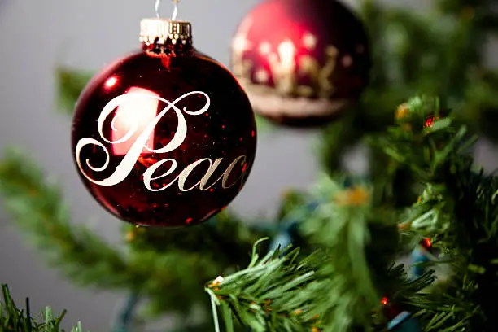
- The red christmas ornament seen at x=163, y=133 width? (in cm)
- About 6.6cm.
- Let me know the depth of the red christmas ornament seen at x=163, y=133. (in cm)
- About 31.3cm from the camera.
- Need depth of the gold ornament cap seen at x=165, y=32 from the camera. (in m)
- Approximately 0.329m.
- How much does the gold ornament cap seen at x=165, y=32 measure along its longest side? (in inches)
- 0.8in, roughly.
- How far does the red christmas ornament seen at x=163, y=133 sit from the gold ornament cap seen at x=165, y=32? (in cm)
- It's about 4.1cm.
